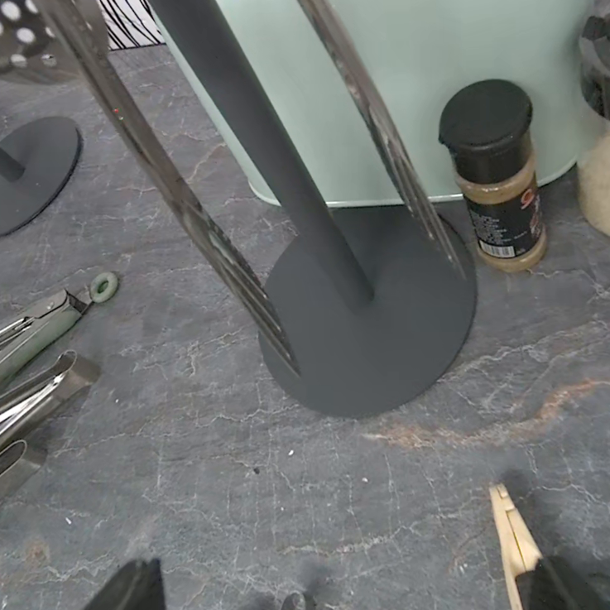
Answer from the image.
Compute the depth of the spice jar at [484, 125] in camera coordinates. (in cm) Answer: The spice jar at [484, 125] lies at roughly 24.4 centimetres from the camera.
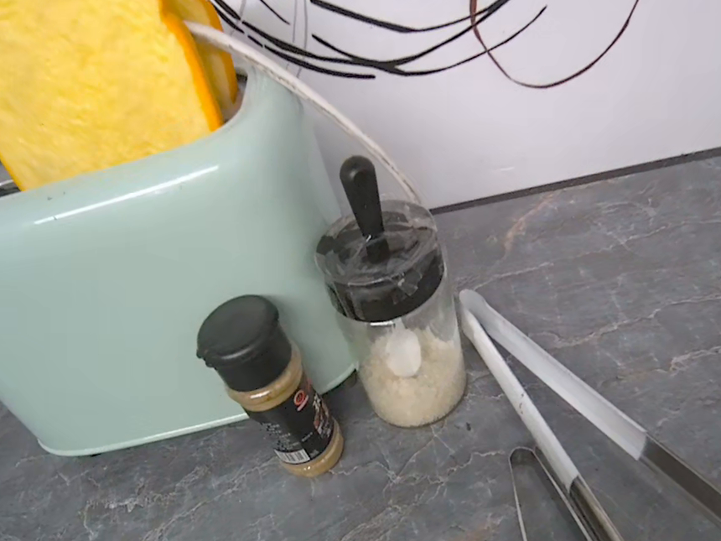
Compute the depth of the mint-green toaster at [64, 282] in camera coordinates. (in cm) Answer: The mint-green toaster at [64, 282] lies at roughly 27.2 centimetres from the camera.
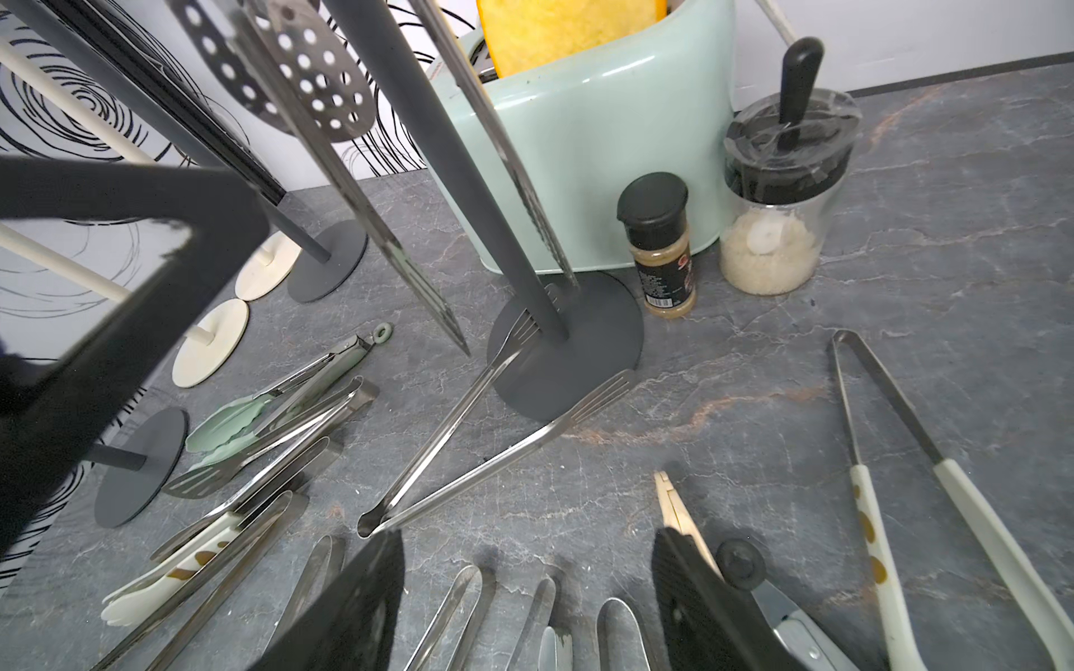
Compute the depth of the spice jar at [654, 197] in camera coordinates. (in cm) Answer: The spice jar at [654, 197] lies at roughly 22.4 centimetres from the camera.
